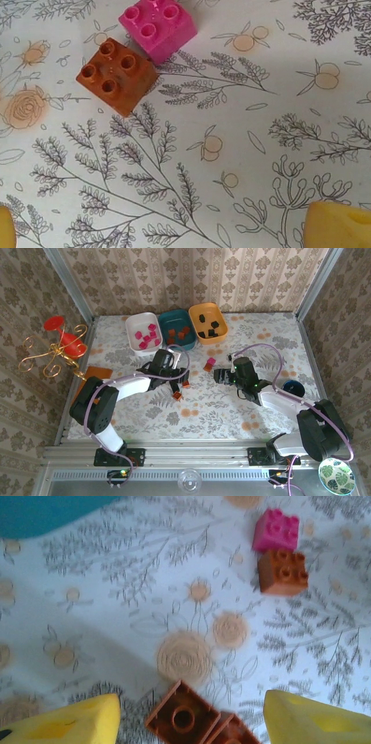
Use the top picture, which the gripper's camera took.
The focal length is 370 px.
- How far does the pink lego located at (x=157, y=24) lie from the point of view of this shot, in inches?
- Close to 8.0 inches.
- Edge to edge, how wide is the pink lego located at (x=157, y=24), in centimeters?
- Something like 3.1 centimeters.
